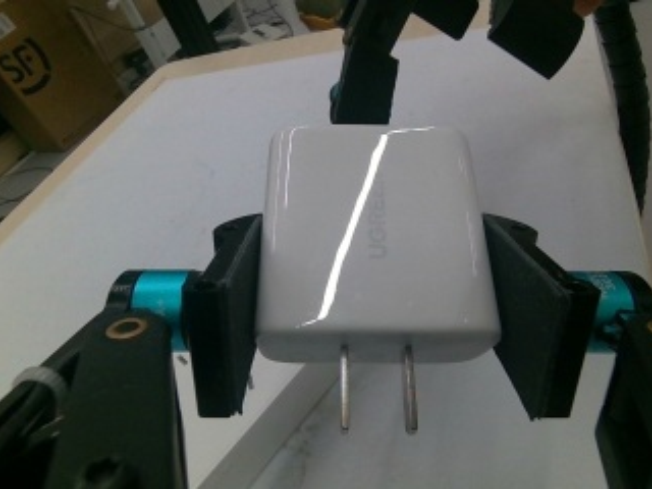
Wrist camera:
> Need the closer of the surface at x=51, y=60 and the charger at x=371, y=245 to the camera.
charger at x=371, y=245
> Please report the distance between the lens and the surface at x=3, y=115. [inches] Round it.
86
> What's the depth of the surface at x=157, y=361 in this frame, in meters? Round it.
0.06
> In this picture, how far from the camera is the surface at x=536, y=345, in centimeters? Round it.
8
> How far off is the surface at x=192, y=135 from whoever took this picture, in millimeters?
455
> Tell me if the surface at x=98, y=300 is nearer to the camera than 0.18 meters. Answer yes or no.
No.
